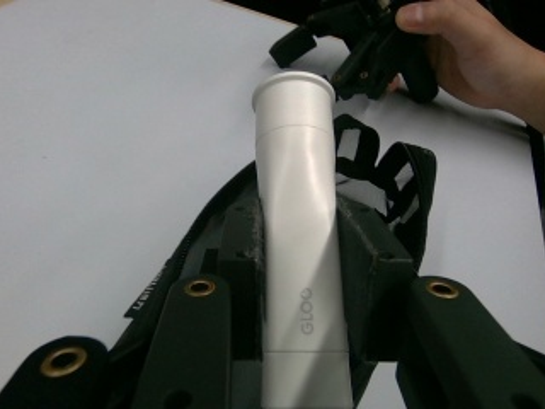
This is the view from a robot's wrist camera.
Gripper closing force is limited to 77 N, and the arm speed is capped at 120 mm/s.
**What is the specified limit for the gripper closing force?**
77 N

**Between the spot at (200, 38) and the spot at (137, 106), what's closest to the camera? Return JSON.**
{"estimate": "spot at (137, 106)"}

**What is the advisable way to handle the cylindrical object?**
Grip it gently and evenly around its sides.

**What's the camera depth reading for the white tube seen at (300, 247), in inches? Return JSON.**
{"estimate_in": 3.8}

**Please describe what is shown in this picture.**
A white cylindrical tube is positioned between the dark jaws of a gripper above a black pouch on a pale surface, while a hand holds a black device in the background.

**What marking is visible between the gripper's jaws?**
Grey lettering that appears to read "GLOO" is printed there.

